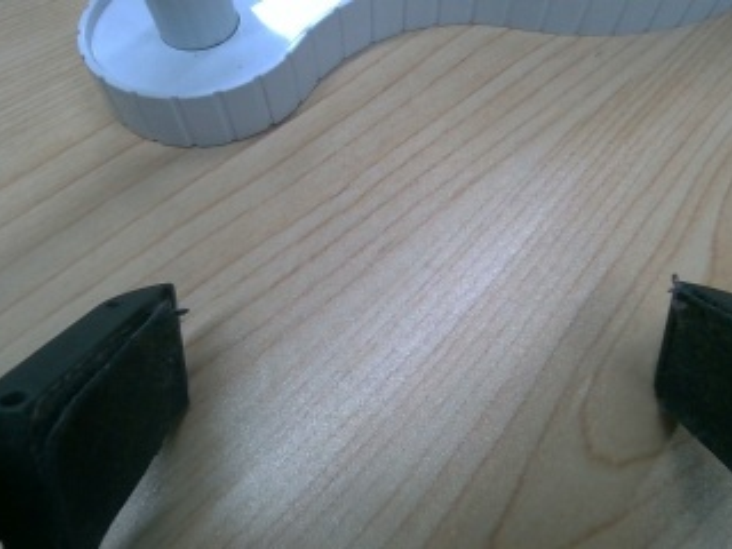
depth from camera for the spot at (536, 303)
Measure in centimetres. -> It's roughly 10.3 centimetres from the lens.
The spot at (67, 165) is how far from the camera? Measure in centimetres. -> The camera is 12.1 centimetres from the spot at (67, 165).
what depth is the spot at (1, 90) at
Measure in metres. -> Its depth is about 0.133 metres.
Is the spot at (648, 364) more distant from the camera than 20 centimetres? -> No
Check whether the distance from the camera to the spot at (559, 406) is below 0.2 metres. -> Yes
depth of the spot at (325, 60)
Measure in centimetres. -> It's 13.0 centimetres away.
